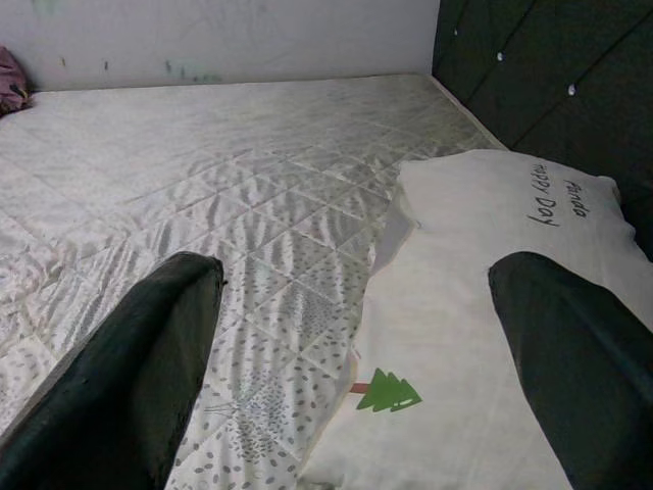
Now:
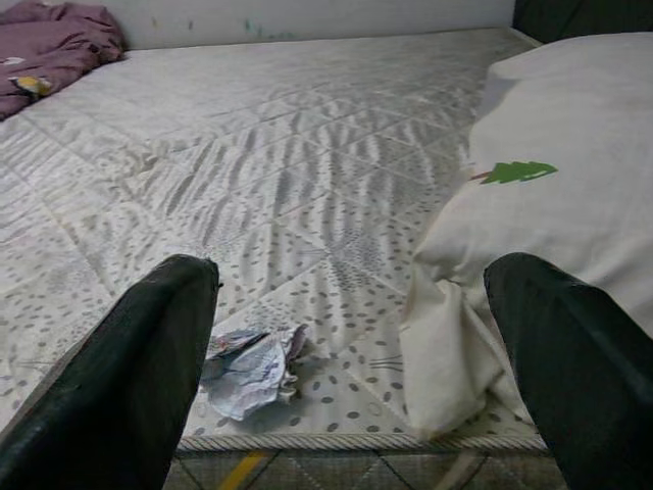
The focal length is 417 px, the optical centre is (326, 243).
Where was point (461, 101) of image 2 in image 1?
[377, 179]
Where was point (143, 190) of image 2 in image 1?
[45, 319]
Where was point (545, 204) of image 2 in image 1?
[408, 445]
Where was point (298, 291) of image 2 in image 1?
[202, 466]
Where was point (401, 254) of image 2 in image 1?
[305, 407]
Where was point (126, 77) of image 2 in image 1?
[32, 135]
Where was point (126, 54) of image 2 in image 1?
[33, 98]
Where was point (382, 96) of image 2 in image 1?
[302, 172]
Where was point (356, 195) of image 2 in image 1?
[267, 323]
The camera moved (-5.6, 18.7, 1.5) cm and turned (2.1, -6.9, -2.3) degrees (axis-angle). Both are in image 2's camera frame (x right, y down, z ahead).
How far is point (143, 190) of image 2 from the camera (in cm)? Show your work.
Match in image 1: (45, 319)
Lens distortion: small
Without the rotation = (45, 319) rotated by (-2.1, 6.9, 2.3) degrees = (108, 319)
Parallax in y = 319 - 190 = 129 px
Pixels from centre = 319 - 243 = 76 px
Depth = (focal length * move down - pixels from centre * move ahead) / parallax = (417 * 18.7 - 76 * 1.5) / 129 = (7797.9 - 114) / 129 = 7683.9 / 129 = 59.6 cm
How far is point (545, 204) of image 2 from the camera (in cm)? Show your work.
Match in image 1: (408, 445)
Lens distortion: small
Without the rotation = (408, 445) rotated by (-2.1, 6.9, 2.3) degrees = (455, 475)
Parallax in y = 475 - 204 = 271 px
Pixels from centre = 475 - 243 = 232 px
Depth = (focal length * move down - pixels from centre * move ahead) / parallax = (417 * 18.7 - 232 * 1.5) / 271 = (7797.9 - 348) / 271 = 7449.9 / 271 = 27.5 cm
